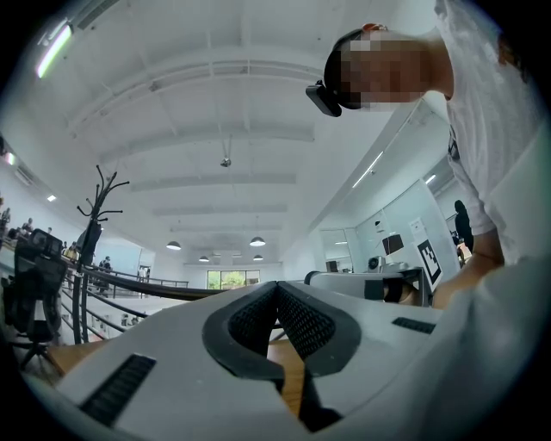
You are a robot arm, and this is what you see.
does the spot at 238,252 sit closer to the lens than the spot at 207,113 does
No.
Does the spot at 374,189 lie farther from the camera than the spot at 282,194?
No.
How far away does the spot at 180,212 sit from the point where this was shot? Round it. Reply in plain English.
It's about 4.7 meters away.
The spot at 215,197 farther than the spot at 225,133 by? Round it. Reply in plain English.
Just about 2.0 meters.
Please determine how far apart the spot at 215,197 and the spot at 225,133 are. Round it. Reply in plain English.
Close to 2.5 meters.
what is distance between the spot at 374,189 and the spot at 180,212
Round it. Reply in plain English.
7.2 meters
